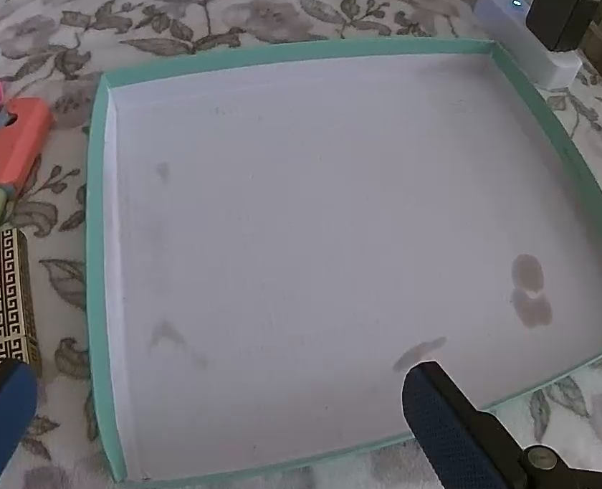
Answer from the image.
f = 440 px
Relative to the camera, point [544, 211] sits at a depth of 10.0 inches.
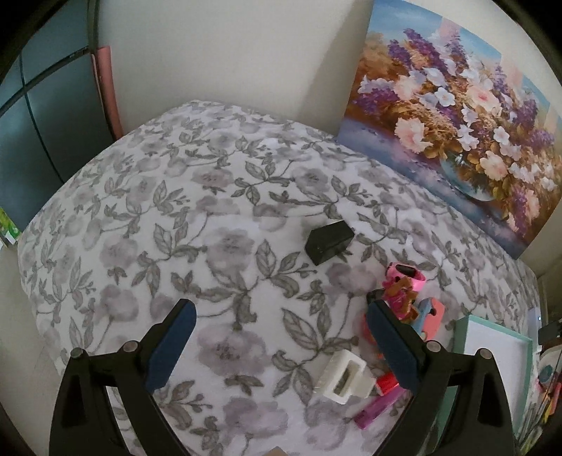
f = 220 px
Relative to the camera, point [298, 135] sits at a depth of 17.3 inches.
